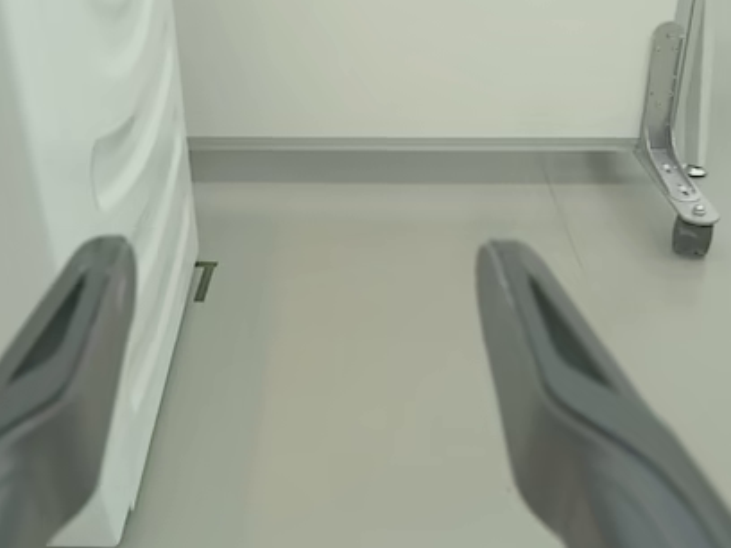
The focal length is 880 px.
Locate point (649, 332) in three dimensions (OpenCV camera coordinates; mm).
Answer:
(284, 59, 936)

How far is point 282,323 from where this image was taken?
96.1 centimetres

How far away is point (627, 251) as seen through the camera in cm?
107.3

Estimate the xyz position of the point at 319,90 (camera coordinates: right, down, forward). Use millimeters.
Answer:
(-64, -234, 1108)

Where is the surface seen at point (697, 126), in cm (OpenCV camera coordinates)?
(39.9, -18.2, 111.8)

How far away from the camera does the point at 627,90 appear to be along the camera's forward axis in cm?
111.7

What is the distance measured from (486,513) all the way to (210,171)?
2.360 ft

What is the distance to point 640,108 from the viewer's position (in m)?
1.13

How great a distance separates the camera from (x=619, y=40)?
1083 millimetres

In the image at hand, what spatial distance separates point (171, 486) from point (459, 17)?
2.124 ft

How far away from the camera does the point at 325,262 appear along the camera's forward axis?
1.07 metres

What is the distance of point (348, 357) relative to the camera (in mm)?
910

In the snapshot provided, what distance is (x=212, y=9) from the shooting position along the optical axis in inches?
41.31

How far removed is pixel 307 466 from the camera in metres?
0.77
